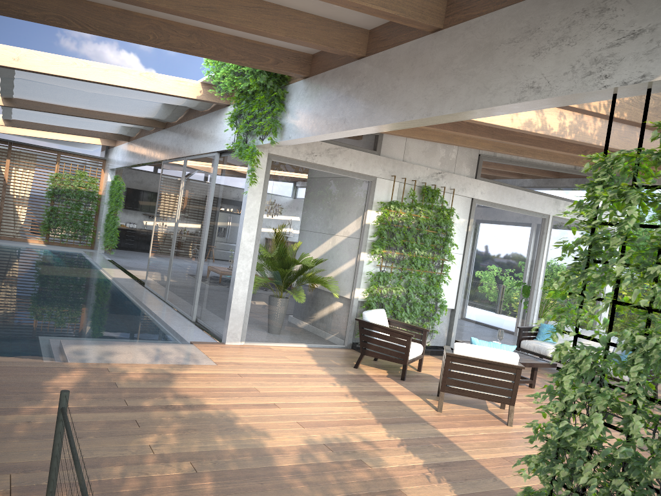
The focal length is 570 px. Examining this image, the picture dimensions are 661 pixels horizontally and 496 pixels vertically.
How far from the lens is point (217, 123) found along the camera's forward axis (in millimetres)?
9213

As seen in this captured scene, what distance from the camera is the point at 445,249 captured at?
9.14 metres

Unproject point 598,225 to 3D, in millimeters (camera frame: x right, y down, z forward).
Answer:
(1531, -127, 3268)

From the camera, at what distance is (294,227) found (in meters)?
8.15

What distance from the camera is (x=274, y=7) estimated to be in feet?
16.4

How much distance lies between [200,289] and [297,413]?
4438mm

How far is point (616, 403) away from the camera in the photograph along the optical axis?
2.96m

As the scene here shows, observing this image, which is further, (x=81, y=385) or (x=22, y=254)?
(x=22, y=254)

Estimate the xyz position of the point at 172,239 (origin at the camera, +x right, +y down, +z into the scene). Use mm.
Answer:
(-2999, -165, 10833)

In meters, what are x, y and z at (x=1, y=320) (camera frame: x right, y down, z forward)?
(-4.36, 0.95, 7.58)

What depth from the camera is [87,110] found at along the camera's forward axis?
11.7 m

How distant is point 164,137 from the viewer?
12321 millimetres

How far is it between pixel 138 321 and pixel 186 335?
123cm

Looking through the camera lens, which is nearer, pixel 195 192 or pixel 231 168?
pixel 231 168

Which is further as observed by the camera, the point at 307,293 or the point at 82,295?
the point at 82,295

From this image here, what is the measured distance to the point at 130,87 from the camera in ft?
26.5

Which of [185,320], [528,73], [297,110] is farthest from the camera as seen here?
[185,320]

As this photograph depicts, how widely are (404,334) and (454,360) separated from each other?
1262mm

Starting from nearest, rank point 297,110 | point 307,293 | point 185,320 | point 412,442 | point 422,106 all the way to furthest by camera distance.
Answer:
point 422,106 → point 412,442 → point 297,110 → point 307,293 → point 185,320

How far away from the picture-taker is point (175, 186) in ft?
36.4

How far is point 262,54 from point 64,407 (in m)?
4.82

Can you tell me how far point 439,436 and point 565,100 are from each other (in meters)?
3.18

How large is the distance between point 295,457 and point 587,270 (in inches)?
97.9
